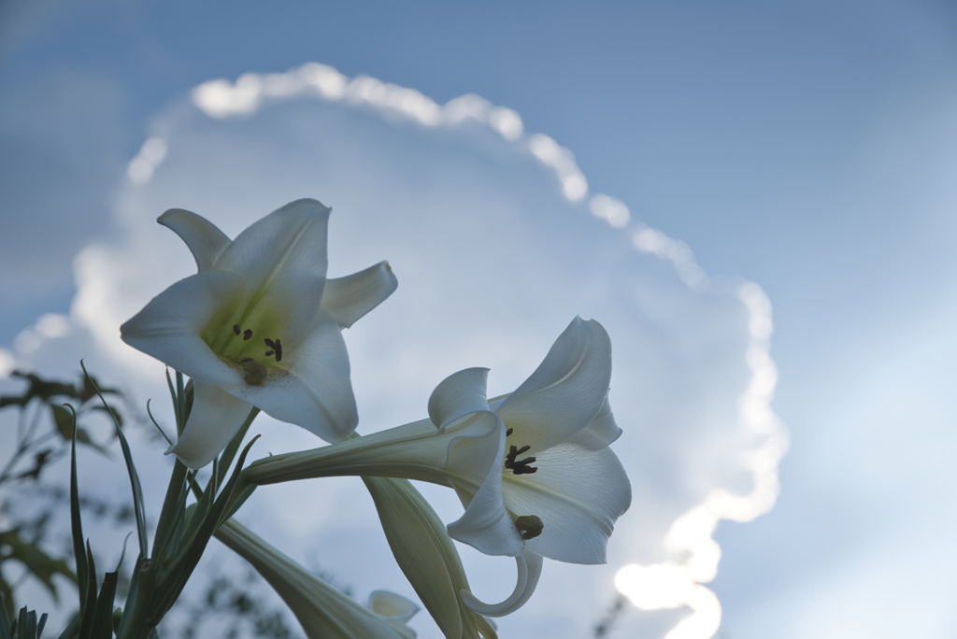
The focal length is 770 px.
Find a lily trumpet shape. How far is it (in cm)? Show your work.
Pixel: (506, 455)
Edges: (244, 473), (608, 449)
Apparent size = √((608 − 244)² + (473 − 449)²) = 365 px
Real size ≈ 15.7 cm
Depth = focal length × real size ÷ apparent size = 770 × 15.7 ÷ 365 = 33.1 cm
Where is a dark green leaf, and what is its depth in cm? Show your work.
Pixel: (78, 520)
Edges: (68, 404), (81, 608)
Apparent size = √((81 − 68)² + (608 − 404)²) = 204 px
Real size ≈ 8.3 cm
Depth = focal length × real size ÷ apparent size = 770 × 8.3 ÷ 204 = 31.3 cm
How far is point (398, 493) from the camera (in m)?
0.36
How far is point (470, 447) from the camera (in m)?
0.30
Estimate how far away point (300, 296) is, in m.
0.34
